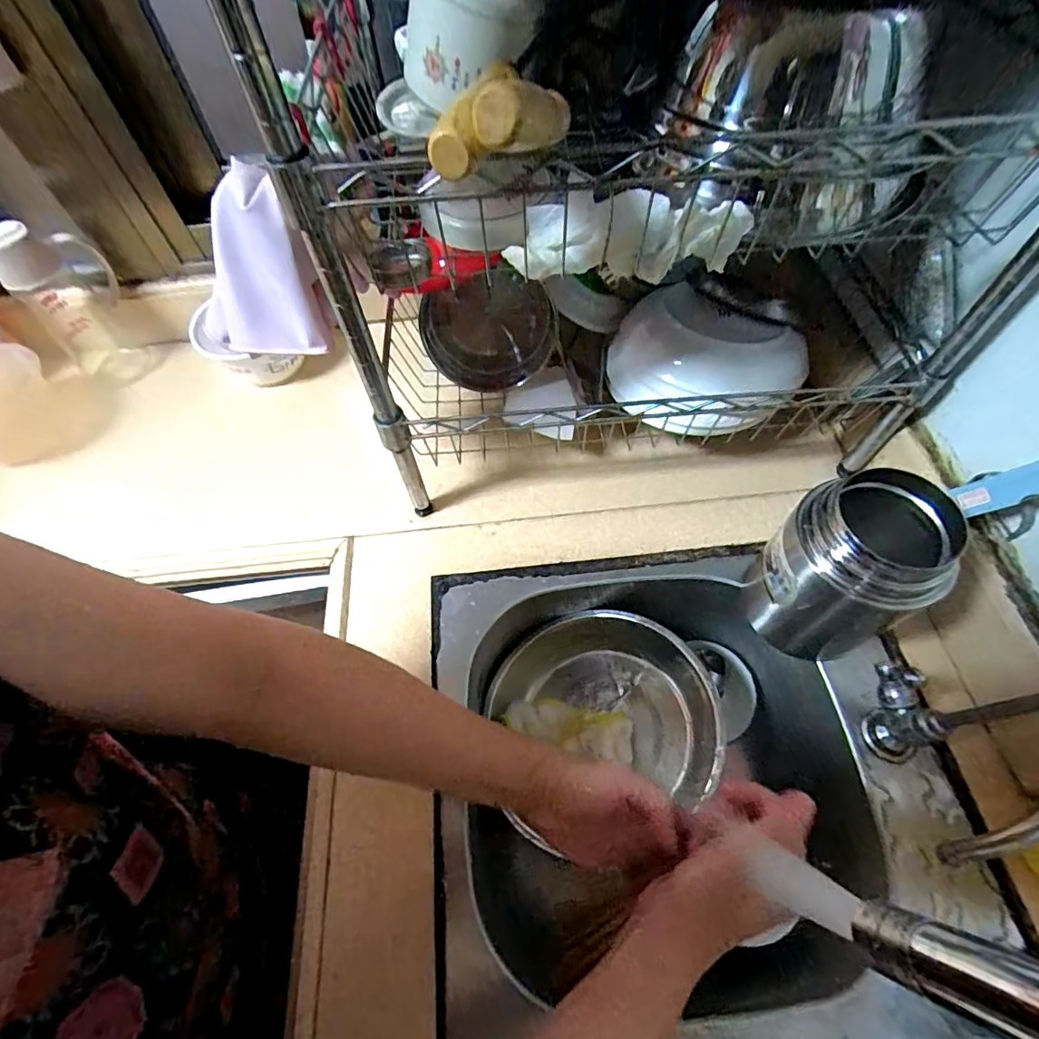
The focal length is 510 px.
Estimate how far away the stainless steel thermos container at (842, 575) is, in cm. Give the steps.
Edges: (746, 617), (955, 502)
Actual size ≈ 20.4 cm
Size in pixels = √((955 − 746)² + (617 − 502)²) = 239 px
Depth = focal length × actual size / size in pixels = 510 × 20.4 / 239 = 43.5 cm
